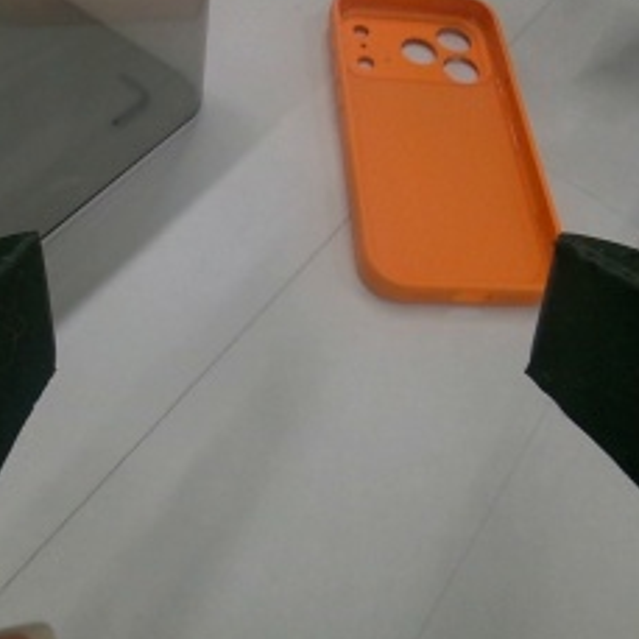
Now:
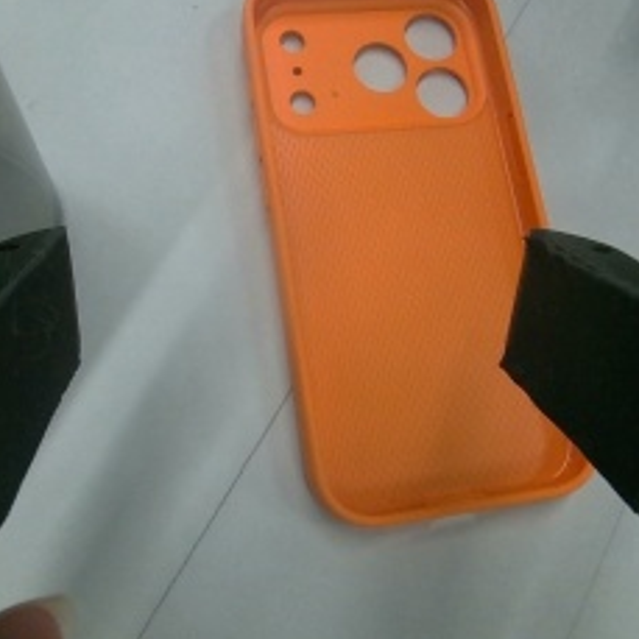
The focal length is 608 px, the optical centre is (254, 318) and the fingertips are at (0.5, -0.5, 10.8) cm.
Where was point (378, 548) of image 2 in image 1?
[408, 321]
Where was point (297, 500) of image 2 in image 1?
[349, 280]
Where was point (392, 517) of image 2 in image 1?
[419, 297]
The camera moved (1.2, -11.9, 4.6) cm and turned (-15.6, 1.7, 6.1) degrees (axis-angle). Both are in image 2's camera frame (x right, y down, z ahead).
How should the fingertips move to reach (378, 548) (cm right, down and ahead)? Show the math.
Same point in image 1: (408, 321)
Lens distortion: small
With the camera's turn undone = (408, 321) rotated by (15.6, -1.7, -6.1) degrees = (385, 136)
Disparity in y = 136 - 548 = -412 px
Pixels from centre = 136 - 318 = -182 px
Depth = (focal length × move down - pixels from centre × move ahead) / disparity = (608 × (-11.9) - (-182) × 4.6) / (-412) = (-7235.2 - (-837.2)) / (-412) = -6398 / (-412) = 15.5 cm
Right of the camera = (x - centre x) × depth / focal length = (378 - 254) × 15.5 / 608 = 3.2 cm
Down from the camera = (y - centre y) × depth / focal length = (548 - 318) × 15.5 / 608 = 5.9 cm
From the fingertips = (right, down, depth) - fingertips = (3.2, 5.9, 15.5) - (0.5, -0.5, 10.8) = (2.7, 6.4, 4.7) cm
Between the fingers? no
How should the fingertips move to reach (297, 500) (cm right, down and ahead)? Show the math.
Same point in image 1: (349, 280)
Lens distortion: small
With the camera's turn undone = (349, 280) rotated by (15.6, -1.7, -6.1) degrees = (322, 98)
Disparity in y = 98 - 500 = -402 px
Pixels from centre = 98 - 318 = -220 px
Depth = (focal length × move down - pixels from centre × move ahead) / disparity = (608 × (-11.9) - (-220) × 4.6) / (-402) = (-7235.2 - (-1012)) / (-402) = -6223.2 / (-402) = 15.5 cm
Right of the camera = (x - centre x) × depth / focal length = (297 - 254) × 15.5 / 608 = 1.1 cm
Down from the camera = (y - centre y) × depth / focal length = (500 - 318) × 15.5 / 608 = 4.6 cm
From the fingertips = (right, down, depth) - fingertips = (1.1, 4.6, 15.5) - (0.5, -0.5, 10.8) = (0.6, 5.1, 4.7) cm
Between the fingers? no
